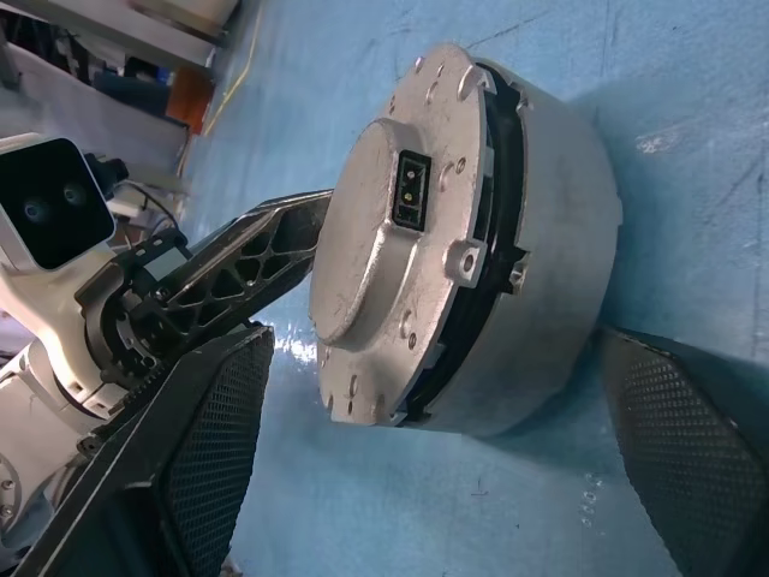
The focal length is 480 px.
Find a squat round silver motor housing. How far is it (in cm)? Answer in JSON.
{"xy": [469, 241], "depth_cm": 8.1}
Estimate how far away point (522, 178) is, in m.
0.09
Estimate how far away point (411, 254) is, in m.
0.09
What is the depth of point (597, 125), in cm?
12.2
